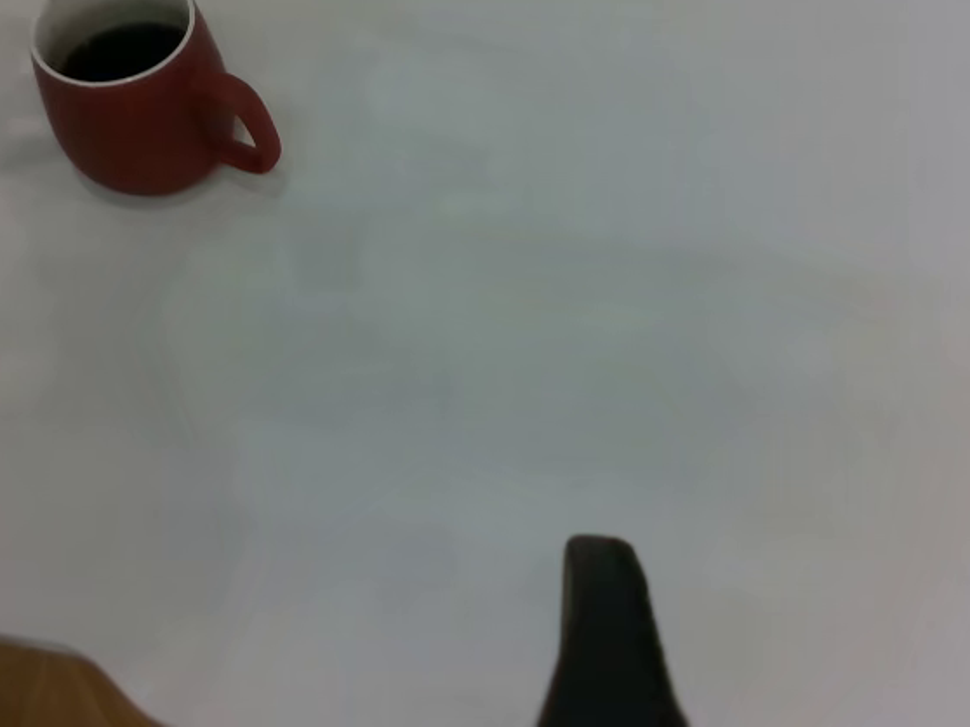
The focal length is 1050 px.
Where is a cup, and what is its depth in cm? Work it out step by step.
Location: (134, 110)
Edge pixels: (54, 134), (218, 53)
Size in pixels = √((218 - 54)² + (134 - 53)²) = 183 px
True size ≈ 9.4 cm
Distance = focal length · true size / size in pixels = 1050 · 9.4 / 183 = 53.9 cm
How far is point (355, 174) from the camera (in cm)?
58.5
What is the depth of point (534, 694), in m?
0.450
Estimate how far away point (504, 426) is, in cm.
51.1
